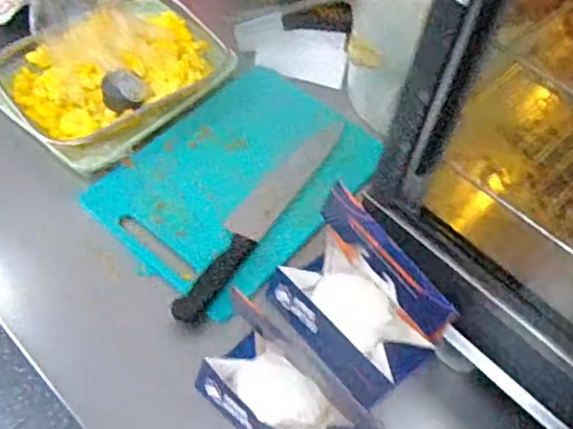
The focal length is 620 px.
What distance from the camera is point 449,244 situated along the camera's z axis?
59.7 centimetres

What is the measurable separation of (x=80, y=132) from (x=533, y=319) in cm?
57.4

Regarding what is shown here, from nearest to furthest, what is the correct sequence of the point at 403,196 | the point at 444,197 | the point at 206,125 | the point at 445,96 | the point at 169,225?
the point at 445,96 → the point at 403,196 → the point at 444,197 → the point at 169,225 → the point at 206,125

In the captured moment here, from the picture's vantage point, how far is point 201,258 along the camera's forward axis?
0.733 m

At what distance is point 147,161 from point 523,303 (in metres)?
0.486

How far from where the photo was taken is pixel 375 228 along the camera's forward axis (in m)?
0.612

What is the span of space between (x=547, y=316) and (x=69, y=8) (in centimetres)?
67.0

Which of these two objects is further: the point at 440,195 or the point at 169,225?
the point at 169,225

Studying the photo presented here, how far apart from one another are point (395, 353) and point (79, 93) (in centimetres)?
52.1

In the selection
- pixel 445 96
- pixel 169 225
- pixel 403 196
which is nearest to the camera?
pixel 445 96

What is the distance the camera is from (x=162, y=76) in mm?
860

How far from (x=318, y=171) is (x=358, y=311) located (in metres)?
0.205

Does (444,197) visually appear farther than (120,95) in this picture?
No

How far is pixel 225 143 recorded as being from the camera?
0.838 meters

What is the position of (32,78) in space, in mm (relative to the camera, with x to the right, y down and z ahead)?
(-350, -187, 849)

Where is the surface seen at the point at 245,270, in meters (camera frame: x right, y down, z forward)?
(-0.048, 0.066, 0.732)

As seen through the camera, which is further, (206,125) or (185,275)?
(206,125)

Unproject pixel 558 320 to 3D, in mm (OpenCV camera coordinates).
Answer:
(238, 93, 558)

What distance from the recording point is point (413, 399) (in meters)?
0.707

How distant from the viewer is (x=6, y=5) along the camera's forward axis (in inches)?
36.67

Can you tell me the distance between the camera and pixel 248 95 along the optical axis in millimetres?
881

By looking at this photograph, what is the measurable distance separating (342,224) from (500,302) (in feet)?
0.544

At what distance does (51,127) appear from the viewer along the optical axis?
796 millimetres
